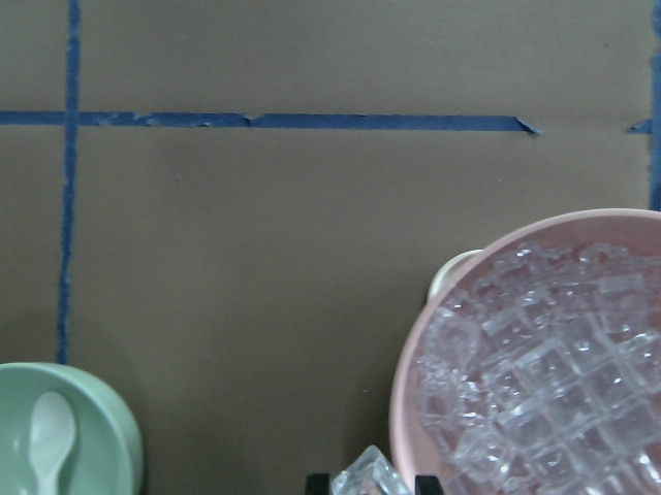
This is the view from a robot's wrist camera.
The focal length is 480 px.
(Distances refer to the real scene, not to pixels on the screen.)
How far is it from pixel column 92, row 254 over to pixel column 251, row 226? It comes to 11.8 cm.
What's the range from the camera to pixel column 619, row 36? It's about 31.1 cm away.
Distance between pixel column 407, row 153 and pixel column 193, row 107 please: They're about 15.3 cm apart.
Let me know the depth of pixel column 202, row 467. 33.3 cm from the camera.
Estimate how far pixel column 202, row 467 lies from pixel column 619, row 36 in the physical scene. Looks like 40.4 cm.
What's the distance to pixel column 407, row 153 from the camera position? Somewhere near 32.3 cm.
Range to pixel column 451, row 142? Estimated at 32.0 cm.
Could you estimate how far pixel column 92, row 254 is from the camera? It's about 34.2 cm away.
